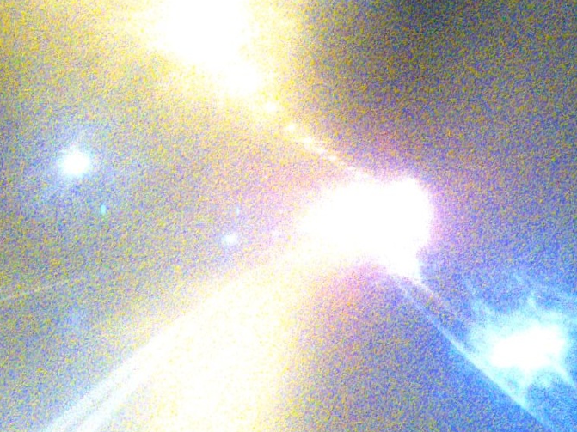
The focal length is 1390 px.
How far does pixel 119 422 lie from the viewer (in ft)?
32.7

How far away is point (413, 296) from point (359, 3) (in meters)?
5.18

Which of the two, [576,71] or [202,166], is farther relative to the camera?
[202,166]

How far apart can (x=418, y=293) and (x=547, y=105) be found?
6.39 m

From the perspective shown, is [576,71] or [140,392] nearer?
[140,392]

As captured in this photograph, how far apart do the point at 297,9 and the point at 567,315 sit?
9727 millimetres

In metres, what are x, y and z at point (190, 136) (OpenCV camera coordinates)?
(-4.66, -3.63, 66.36)

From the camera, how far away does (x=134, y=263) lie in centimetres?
3873

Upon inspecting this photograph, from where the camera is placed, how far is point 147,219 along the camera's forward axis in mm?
61910

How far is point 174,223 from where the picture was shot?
6392 cm

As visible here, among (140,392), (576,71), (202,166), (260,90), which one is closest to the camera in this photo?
(140,392)

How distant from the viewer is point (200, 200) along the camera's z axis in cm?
6636

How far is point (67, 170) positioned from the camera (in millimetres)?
44881

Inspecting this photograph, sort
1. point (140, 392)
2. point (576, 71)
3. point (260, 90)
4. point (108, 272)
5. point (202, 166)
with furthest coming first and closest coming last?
point (202, 166)
point (260, 90)
point (108, 272)
point (576, 71)
point (140, 392)

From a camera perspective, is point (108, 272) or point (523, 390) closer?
point (523, 390)

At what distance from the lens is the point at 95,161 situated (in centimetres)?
4511

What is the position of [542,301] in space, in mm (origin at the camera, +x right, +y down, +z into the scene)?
(3760, 1215, 20525)

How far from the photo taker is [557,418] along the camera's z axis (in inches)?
416

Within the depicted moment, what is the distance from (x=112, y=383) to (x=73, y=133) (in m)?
33.5

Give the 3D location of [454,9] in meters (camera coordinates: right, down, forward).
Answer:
(3.07, -3.65, 25.58)

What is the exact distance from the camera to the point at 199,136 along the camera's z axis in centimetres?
6641

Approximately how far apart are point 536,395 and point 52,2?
601 inches

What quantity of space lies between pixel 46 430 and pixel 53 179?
36.6 metres
